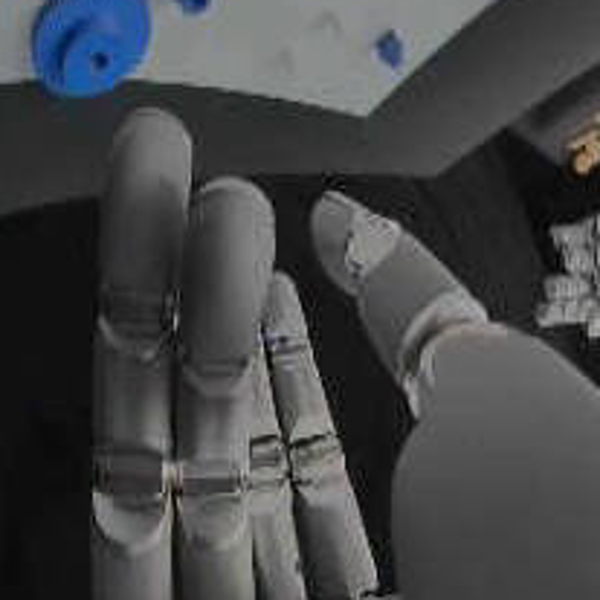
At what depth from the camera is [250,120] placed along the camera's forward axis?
1.094 feet

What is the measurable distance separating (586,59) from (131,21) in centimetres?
66.4

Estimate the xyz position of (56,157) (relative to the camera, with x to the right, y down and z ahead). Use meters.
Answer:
(-0.167, -0.080, 0.241)

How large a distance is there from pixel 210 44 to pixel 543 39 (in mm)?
414

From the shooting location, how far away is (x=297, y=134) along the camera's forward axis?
39.5cm

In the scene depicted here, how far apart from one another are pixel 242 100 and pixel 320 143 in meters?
0.151

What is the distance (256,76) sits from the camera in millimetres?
277

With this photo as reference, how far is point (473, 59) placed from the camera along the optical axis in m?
0.398

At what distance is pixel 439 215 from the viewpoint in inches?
56.93

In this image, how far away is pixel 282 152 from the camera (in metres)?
0.414

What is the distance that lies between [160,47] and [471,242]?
5.233ft

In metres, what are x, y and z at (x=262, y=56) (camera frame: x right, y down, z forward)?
(-0.030, -0.136, 0.259)

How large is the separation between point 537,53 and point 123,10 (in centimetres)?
49.9

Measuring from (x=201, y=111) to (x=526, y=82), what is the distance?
0.493m

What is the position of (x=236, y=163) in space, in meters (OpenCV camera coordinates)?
(-0.065, -0.109, 0.387)

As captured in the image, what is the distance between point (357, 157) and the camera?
0.523 metres

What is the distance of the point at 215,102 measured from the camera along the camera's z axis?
0.289 m

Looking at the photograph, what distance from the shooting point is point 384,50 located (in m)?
0.295

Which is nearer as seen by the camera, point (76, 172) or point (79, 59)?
point (79, 59)
